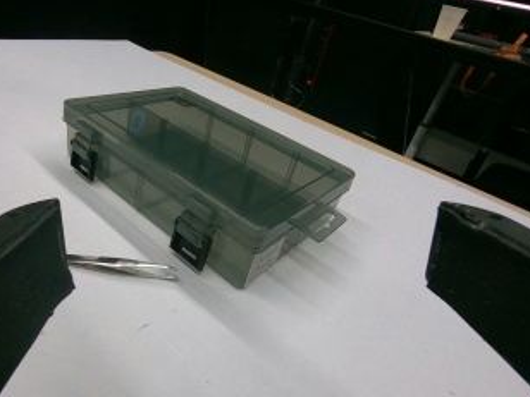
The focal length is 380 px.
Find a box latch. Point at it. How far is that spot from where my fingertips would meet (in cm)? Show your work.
Where the fingertips would meet: at (244, 212), depth ≈ 11.2 cm
Box latch: at (191, 243), depth ≈ 22.1 cm
Ahead = object depth − fingertip depth = 22.1 − 11.2 = 10.9 cm
Right of the fingertips ≈ -2.2 cm
Down from the fingertips ≈ 2.5 cm
Straight-line distance = √(ahead² + right² + down²) = √(10.9² + (-2.2)² + 2.5²) = 11.4 cm
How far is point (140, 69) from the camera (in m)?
0.564
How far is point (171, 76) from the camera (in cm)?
56.4
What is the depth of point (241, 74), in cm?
203.1
